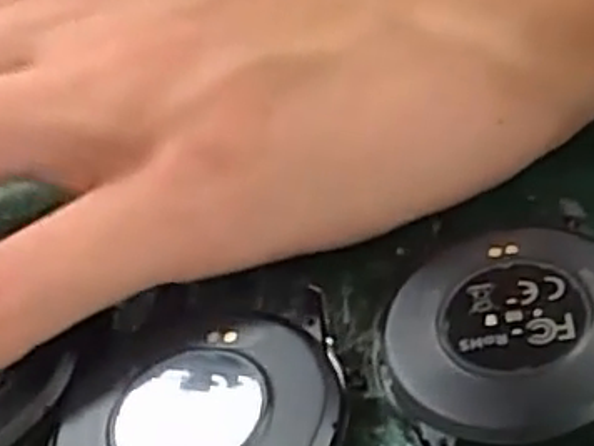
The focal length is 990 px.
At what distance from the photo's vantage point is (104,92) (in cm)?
17.0

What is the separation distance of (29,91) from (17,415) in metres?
0.051

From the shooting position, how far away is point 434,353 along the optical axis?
0.497 ft

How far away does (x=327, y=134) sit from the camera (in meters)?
0.161

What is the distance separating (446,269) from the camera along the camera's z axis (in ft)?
0.532

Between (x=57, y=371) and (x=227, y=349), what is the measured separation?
28 mm

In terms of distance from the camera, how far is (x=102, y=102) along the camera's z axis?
0.169m

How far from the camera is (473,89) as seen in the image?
0.162 metres

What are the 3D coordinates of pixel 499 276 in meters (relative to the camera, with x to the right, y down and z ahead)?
(0.032, 0.008, 0.157)

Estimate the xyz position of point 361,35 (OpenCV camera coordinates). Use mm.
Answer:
(11, -30, 165)

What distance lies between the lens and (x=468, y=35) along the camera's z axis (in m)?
0.161

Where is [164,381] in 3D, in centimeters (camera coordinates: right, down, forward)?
(-2.0, 2.5, 15.9)

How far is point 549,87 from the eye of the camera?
0.166m

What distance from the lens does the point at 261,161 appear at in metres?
0.161
